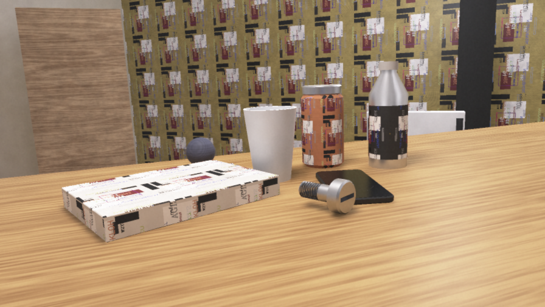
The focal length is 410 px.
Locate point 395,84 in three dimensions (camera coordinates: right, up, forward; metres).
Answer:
(0.191, 0.106, 0.640)

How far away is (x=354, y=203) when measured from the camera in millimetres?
462

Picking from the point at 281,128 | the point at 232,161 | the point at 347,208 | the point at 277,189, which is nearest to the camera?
the point at 347,208

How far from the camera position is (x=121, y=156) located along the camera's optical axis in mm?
2579

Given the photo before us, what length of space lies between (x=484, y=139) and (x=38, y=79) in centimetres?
234.7

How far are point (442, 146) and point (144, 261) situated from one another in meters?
0.663

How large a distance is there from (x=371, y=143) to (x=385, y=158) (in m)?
0.033

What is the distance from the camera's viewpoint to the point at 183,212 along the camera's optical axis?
45.1cm

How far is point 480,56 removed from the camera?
2207mm

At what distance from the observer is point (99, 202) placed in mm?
445

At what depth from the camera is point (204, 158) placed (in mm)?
712

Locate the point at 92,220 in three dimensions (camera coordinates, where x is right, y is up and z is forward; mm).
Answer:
(-187, -70, 428)

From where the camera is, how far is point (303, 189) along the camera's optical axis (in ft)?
1.580

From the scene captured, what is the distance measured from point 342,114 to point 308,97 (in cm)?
6.4

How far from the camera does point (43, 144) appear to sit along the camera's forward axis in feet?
7.926

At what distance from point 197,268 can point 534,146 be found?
730 mm

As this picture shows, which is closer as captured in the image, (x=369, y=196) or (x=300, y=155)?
(x=369, y=196)

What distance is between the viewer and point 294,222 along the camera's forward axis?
43.5cm

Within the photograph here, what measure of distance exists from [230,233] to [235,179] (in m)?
0.120

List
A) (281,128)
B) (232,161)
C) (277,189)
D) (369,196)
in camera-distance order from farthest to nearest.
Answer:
(232,161)
(281,128)
(277,189)
(369,196)

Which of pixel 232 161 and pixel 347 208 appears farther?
pixel 232 161

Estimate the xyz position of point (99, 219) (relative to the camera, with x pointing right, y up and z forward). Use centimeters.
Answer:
(-17.0, -6.5, 40.7)

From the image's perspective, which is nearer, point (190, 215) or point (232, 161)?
point (190, 215)
